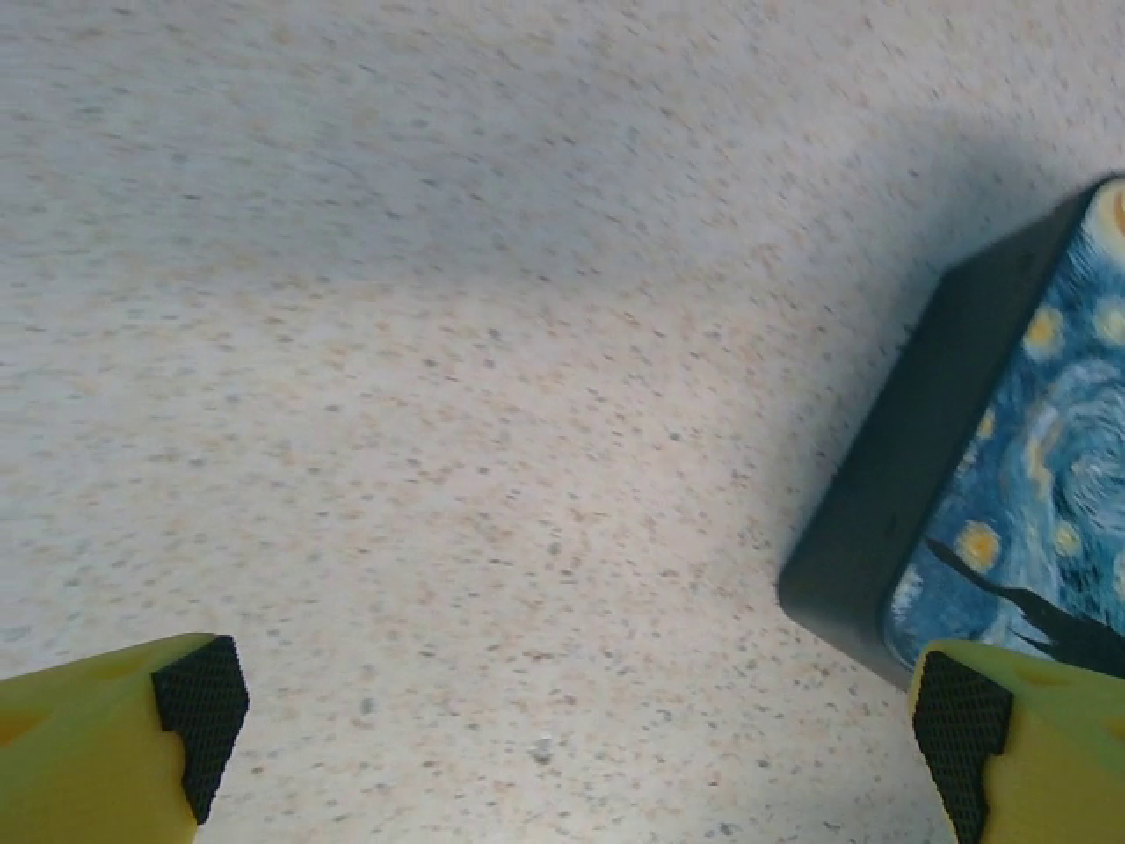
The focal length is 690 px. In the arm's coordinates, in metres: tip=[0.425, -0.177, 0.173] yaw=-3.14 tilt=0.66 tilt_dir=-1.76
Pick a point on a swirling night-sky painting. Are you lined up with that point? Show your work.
Swirling night-sky painting: at (1016, 561)
Where the gripper would land if lowered straight down: (510, 588)
Error right in the picture: about 0.139 m
Error up in the picture: about 0.012 m
Picture right, in the arm's axes = (cos(yaw), sin(yaw)) = (cos(-3.14), sin(-3.14)) = (-1.000, -0.002)
Picture up, in the arm's axes = (-sin(yaw), cos(yaw)) = (0.002, -1.000)
Move = error right * picture right + error up * picture up = 0.139 * (-1.000, -0.002) + 0.012 * (0.002, -1.000) = (-0.139, -0.012) m
Goal = tip + move = (0.425, -0.177) + (-0.139, -0.012) = (0.286, -0.189) m
Distance to move = sqrt((-0.139)^2 + (-0.012)^2) = 0.140 m
Lined up (within 0.02 m)? 0.140 >= 0.02, so no
